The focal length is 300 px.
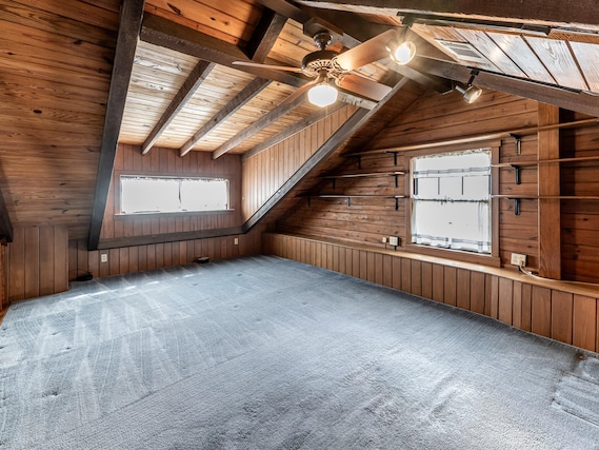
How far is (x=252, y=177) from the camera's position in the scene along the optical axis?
6.00 metres

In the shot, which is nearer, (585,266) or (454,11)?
(454,11)

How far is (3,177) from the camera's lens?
9.78 ft

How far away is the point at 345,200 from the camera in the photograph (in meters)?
5.36

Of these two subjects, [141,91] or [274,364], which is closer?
[274,364]

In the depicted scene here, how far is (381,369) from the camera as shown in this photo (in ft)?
7.58

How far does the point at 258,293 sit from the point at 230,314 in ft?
2.40

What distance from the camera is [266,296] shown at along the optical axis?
3.91m

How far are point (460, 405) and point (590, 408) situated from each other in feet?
2.64

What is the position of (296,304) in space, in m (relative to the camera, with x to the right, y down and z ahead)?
(-0.04, 0.97, 3.66)

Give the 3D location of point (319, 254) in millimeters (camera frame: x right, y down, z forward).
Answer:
(356, 530, 5378)

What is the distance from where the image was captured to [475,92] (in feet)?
9.62

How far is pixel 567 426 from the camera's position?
1768mm

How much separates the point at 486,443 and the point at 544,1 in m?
2.00

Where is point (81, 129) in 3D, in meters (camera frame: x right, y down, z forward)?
(-2.01, -0.88, 2.72)

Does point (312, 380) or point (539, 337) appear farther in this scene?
point (539, 337)

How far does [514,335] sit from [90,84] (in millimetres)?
4310

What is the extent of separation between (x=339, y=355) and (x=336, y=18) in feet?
8.39

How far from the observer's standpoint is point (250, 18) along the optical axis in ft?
7.06

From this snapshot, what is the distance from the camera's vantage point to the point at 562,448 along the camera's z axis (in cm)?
162

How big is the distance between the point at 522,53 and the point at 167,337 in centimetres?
322

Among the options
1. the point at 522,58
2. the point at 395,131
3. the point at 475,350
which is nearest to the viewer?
the point at 522,58

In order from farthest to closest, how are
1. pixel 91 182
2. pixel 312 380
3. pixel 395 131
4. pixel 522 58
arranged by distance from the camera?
pixel 395 131 → pixel 91 182 → pixel 312 380 → pixel 522 58
